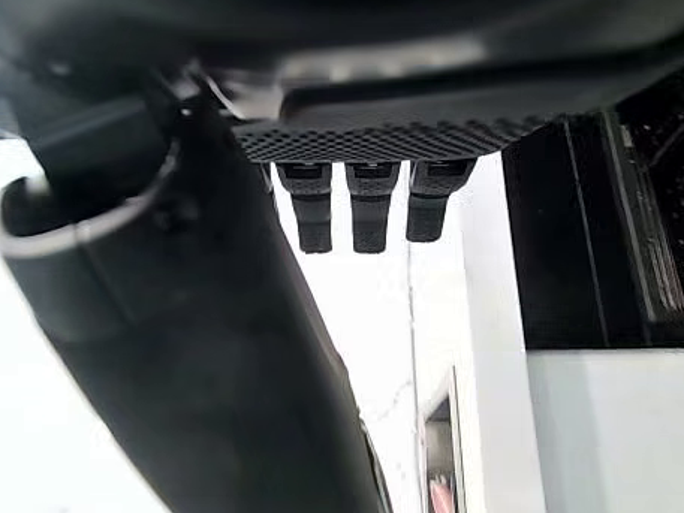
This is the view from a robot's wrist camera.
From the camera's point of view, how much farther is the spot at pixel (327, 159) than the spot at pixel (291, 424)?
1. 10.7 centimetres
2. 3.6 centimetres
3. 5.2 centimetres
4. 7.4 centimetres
2
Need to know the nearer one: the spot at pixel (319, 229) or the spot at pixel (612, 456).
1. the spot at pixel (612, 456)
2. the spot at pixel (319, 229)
2
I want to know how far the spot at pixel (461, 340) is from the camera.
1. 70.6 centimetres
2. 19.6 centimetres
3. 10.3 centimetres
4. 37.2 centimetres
4
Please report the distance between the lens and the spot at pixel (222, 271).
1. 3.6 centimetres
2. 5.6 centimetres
2
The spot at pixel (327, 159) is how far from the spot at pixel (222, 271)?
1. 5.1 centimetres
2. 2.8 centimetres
1
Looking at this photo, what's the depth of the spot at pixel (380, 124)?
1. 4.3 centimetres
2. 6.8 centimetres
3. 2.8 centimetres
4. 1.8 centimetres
2
